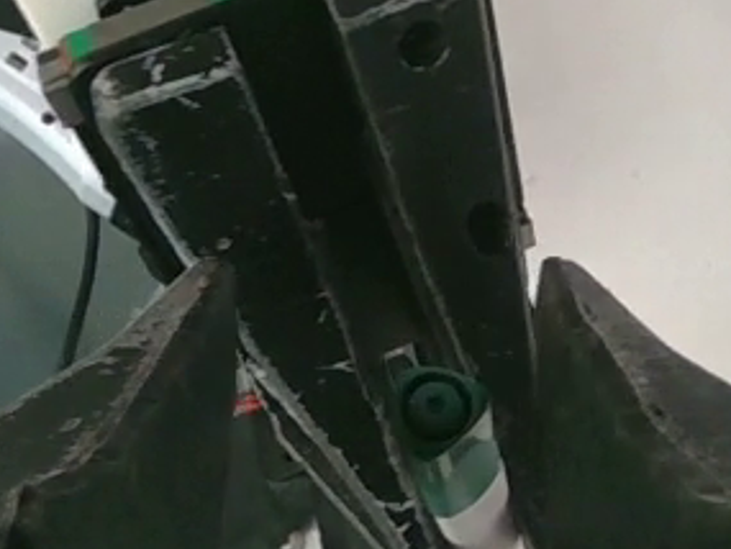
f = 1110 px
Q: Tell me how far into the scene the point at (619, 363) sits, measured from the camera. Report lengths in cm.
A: I'd estimate 10.6 cm.
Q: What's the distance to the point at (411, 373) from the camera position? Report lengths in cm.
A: Close to 17.5 cm.
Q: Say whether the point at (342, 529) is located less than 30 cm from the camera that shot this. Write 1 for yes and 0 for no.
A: 0
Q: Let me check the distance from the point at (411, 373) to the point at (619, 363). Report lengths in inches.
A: It comes to 2.8 in.
